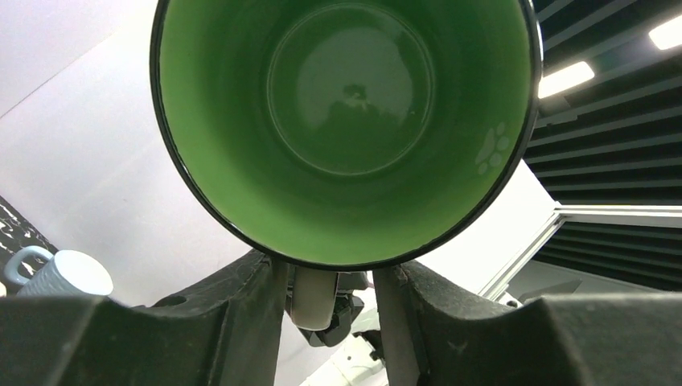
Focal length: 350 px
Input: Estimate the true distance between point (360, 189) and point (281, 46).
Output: 6.1 centimeters
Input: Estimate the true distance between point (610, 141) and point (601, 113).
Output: 21.6 centimeters
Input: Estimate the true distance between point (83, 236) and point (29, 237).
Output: 9.3 centimeters
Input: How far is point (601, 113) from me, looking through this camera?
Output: 227.3 centimeters
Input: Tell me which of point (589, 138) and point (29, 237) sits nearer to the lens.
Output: point (29, 237)
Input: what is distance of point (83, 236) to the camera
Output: 73.9 centimeters
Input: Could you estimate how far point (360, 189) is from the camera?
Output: 13.3 centimeters
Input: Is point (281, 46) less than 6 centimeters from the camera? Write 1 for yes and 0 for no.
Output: 0
